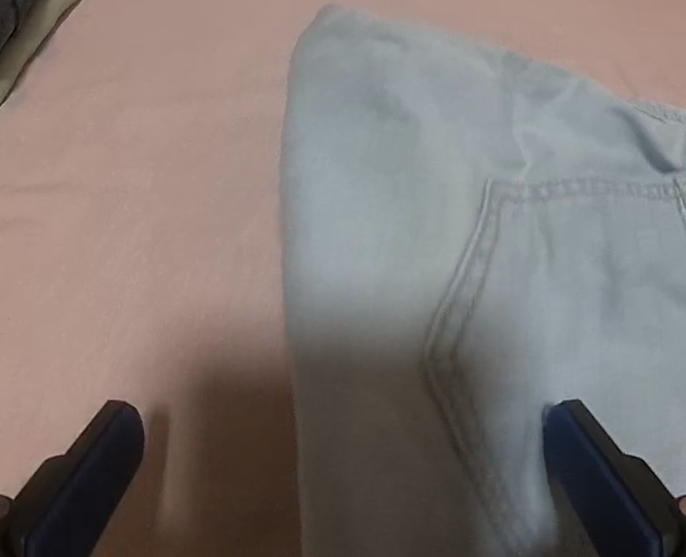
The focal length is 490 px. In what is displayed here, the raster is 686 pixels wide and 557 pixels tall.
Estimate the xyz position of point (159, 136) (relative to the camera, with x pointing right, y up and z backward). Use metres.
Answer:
(-0.071, 0.055, -0.173)

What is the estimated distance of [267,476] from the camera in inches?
4.53

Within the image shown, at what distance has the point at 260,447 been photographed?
11.9 centimetres

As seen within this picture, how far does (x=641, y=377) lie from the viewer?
0.108 meters

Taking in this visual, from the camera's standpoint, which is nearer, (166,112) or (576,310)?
(576,310)

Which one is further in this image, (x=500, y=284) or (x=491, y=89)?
(x=491, y=89)

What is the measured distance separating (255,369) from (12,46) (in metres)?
0.226

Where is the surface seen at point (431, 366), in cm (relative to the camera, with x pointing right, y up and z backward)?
(2.0, -2.0, -10.8)

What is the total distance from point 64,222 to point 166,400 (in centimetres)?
8.2

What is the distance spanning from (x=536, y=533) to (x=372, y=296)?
7.0 centimetres

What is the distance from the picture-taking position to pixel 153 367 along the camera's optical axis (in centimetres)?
13.0

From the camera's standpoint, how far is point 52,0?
21.4 cm

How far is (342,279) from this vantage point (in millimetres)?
121

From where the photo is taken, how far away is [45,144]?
0.176 metres

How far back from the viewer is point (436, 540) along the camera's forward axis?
0.306 feet

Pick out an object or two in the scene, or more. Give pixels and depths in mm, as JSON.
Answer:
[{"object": "pink bed", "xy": [190, 30], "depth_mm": 208}]

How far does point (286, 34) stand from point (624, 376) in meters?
0.193
